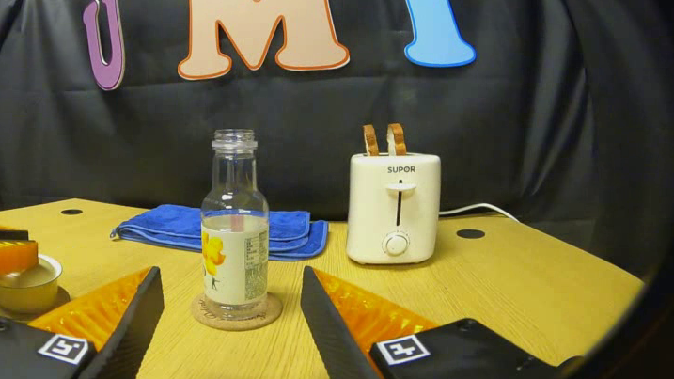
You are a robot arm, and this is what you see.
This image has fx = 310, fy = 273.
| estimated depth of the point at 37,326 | 2.2 in |
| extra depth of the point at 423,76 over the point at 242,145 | 12.4 in |
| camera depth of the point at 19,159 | 21.8 in |
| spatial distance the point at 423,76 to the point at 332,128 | 9.0 in |
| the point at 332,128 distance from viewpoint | 23.2 in |
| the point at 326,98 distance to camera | 22.5 in |
